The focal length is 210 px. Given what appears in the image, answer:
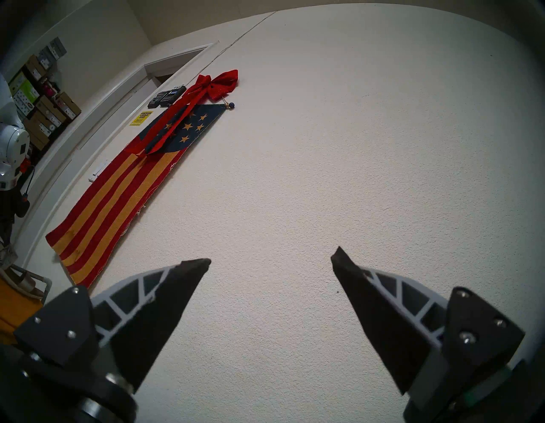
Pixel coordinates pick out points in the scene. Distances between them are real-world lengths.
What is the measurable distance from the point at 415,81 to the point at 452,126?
219 mm

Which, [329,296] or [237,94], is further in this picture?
[237,94]

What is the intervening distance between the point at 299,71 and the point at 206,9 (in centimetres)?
176.1

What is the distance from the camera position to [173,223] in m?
0.491

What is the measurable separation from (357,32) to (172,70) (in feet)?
4.819

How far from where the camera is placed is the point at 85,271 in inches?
18.80

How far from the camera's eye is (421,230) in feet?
1.077

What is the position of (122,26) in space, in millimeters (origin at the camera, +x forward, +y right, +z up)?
(1705, -1608, 1969)

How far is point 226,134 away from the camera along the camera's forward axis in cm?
63.0

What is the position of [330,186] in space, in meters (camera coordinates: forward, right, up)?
(0.426, 0.125, 0.043)

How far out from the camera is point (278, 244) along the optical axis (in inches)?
15.32

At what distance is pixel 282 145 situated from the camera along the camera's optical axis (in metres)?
0.534

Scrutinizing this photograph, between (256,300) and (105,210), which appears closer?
(256,300)

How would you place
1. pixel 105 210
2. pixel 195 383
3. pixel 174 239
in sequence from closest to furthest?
pixel 195 383 → pixel 174 239 → pixel 105 210

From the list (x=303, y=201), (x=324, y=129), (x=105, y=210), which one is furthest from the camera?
(x=105, y=210)

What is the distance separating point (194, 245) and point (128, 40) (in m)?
2.772

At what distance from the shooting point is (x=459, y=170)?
36.2 cm

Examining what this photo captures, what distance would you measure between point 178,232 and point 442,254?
0.520 metres

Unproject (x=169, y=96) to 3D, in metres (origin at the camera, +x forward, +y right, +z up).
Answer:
(0.901, -0.467, 0.516)

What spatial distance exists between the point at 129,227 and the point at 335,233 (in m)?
0.525

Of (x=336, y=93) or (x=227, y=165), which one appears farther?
(x=336, y=93)

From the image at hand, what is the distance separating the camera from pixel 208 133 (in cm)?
66.4

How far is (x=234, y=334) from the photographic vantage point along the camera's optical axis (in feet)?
1.057
